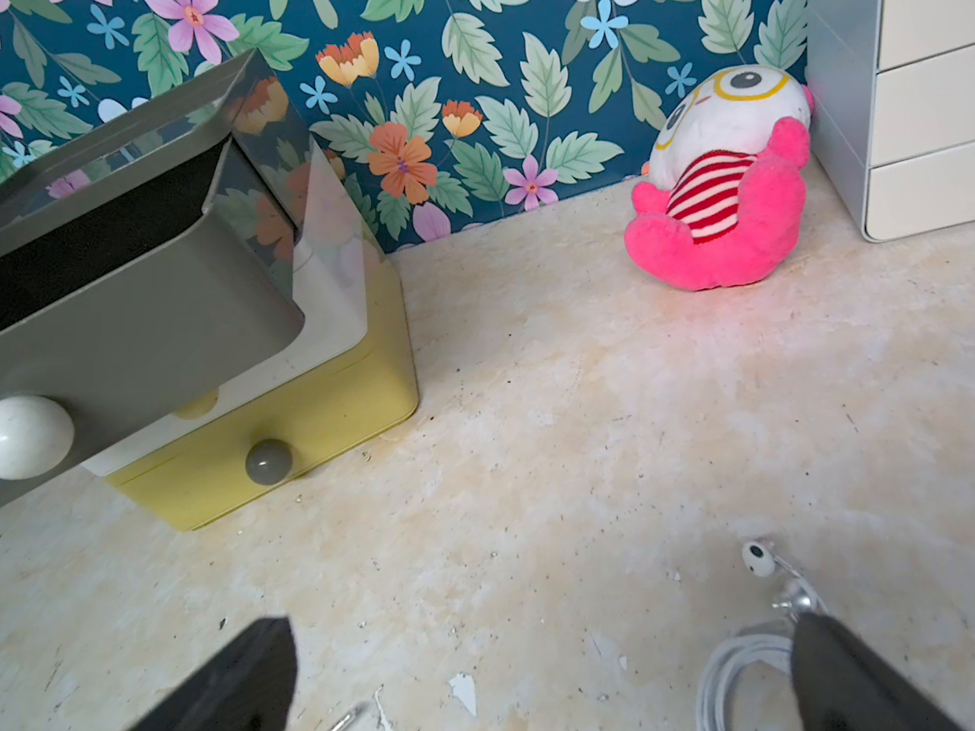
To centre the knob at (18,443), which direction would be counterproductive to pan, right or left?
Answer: Right
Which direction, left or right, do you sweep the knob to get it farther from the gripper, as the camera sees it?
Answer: Left
